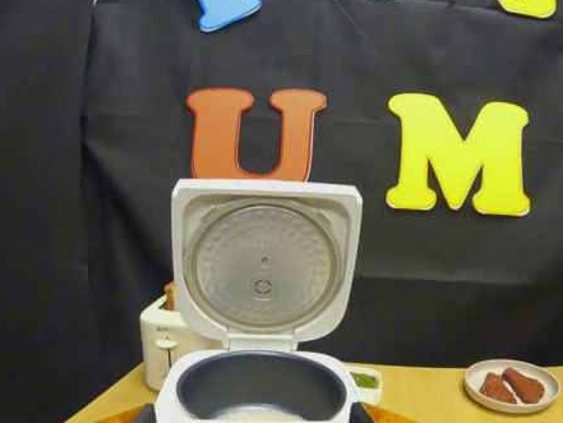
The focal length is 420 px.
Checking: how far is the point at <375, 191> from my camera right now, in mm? 888
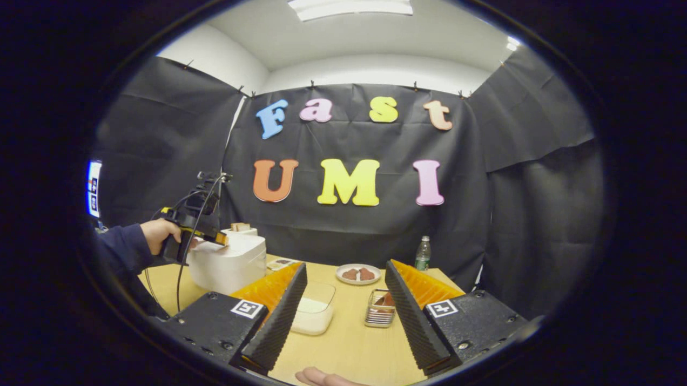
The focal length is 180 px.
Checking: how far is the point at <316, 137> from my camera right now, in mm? 1055
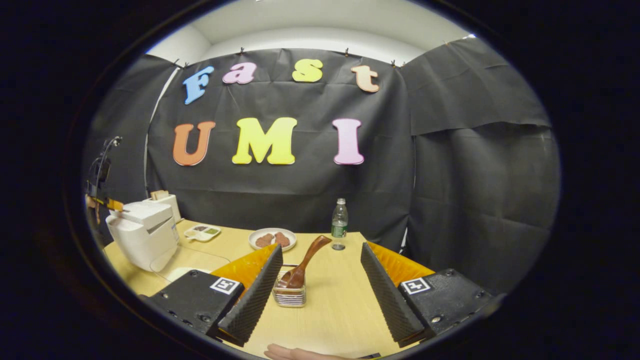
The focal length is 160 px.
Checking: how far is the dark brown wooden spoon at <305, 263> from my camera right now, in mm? 317
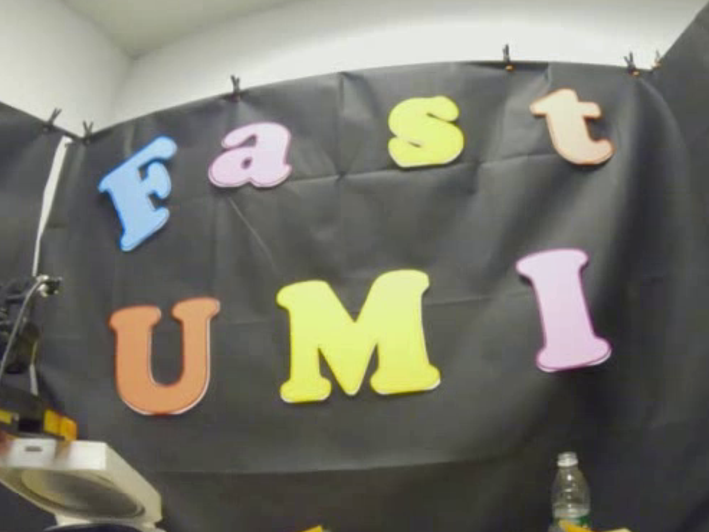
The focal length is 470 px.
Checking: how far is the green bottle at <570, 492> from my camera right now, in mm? 560
